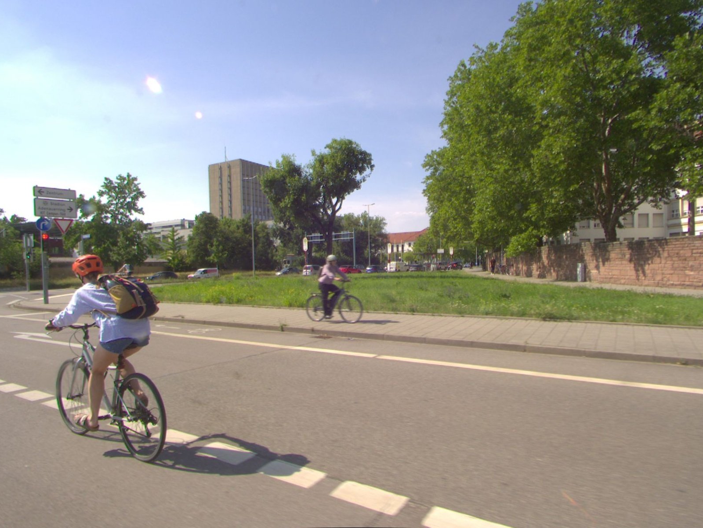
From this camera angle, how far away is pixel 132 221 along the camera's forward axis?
209ft

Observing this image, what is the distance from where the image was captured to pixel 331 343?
9.31m

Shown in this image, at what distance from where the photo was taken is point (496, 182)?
1102 inches

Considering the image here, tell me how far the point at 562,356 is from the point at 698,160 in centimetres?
1719

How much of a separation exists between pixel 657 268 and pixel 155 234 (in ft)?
213

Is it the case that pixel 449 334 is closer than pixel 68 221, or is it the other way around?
pixel 449 334

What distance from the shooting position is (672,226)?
64.3 metres

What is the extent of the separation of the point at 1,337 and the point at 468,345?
10828 millimetres

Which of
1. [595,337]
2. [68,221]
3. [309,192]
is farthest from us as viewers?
[309,192]

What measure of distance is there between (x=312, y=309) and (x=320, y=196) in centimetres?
2381

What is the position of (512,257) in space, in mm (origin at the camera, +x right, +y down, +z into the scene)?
(15181, -548, 40452)

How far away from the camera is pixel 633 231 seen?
213ft

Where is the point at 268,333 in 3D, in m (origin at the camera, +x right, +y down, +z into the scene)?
(-2.09, 1.67, 10.78)

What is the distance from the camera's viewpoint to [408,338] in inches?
365

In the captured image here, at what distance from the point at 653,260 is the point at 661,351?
16.5 metres

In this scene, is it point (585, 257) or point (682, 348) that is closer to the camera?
point (682, 348)

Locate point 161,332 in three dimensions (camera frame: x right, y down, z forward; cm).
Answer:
(-156, 54, 355)

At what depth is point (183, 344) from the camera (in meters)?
9.19

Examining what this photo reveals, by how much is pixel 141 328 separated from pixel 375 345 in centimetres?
605

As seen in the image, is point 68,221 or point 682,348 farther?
point 68,221

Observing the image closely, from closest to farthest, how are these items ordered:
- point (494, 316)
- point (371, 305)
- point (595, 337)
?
point (595, 337)
point (494, 316)
point (371, 305)

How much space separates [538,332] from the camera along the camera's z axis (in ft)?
30.1

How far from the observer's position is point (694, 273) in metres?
18.5
